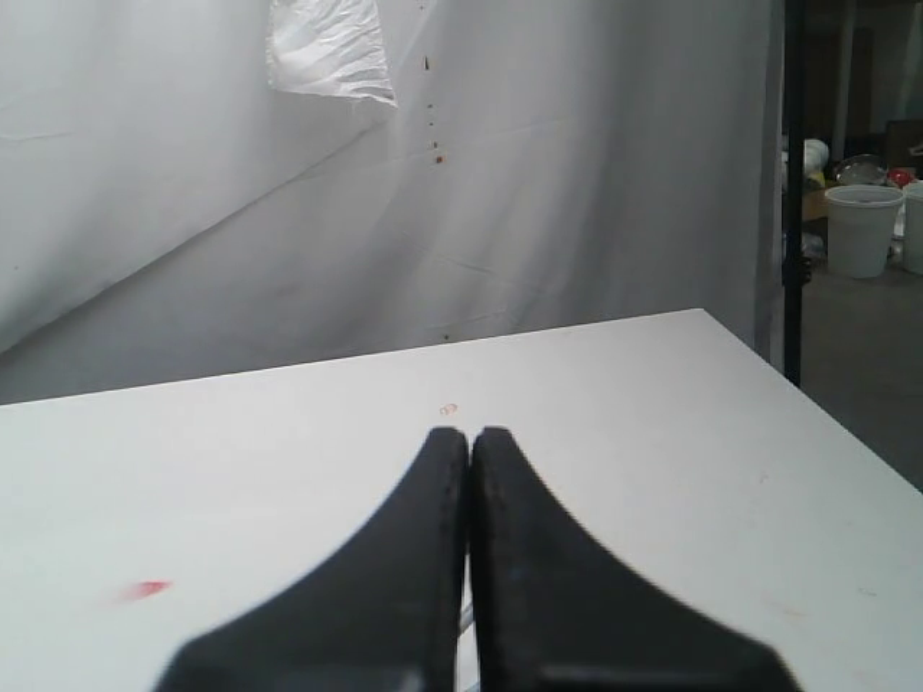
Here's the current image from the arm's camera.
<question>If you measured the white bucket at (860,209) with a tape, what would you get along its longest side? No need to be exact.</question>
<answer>About 0.3 m.</answer>
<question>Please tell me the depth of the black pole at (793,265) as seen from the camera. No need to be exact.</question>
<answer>0.9 m from the camera.</answer>
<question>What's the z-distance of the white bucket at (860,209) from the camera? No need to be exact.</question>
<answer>Around 2.1 m.</answer>
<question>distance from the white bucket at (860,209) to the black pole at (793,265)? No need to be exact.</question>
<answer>About 1.5 m, straight-line.</answer>
